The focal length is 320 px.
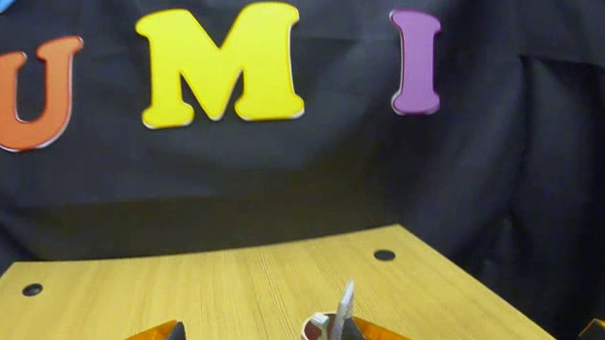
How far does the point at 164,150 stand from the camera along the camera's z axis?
1.330 feet

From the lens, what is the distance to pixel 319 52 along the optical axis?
431 millimetres

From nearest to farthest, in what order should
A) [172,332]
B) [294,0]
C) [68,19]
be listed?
[172,332] < [68,19] < [294,0]

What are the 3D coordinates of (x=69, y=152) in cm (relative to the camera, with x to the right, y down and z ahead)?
(-32.5, -3.9, 34.9)

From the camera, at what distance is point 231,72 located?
1.302ft

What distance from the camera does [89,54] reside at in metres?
0.316

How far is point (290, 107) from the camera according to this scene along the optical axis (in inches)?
17.58

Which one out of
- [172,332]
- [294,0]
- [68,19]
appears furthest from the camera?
[294,0]

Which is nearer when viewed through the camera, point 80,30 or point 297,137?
point 80,30

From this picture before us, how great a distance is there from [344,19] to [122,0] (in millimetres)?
315

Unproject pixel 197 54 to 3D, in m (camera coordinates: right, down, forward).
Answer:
(-0.134, -0.178, 0.372)

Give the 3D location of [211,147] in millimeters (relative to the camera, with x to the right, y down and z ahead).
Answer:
(-130, -39, 431)

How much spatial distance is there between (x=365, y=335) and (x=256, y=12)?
16.87 inches

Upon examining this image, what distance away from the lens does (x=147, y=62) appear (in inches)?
13.97

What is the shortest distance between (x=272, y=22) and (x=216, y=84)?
0.127 m

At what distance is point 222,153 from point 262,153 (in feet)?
0.197

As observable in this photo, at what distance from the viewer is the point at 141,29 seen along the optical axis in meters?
0.331

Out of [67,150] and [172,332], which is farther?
[67,150]

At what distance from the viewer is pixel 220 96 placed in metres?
0.404

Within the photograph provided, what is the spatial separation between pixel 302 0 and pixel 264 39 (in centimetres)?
9.0

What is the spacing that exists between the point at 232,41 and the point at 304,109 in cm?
15.4

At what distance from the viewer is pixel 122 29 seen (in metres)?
0.320
